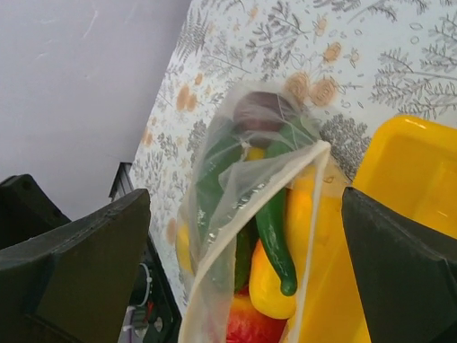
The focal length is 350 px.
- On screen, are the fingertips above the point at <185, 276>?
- yes
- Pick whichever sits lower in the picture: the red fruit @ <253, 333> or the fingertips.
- the red fruit @ <253, 333>
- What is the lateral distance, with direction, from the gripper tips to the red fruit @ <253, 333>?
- 0.005 m right
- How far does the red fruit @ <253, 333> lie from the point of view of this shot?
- 0.262 m
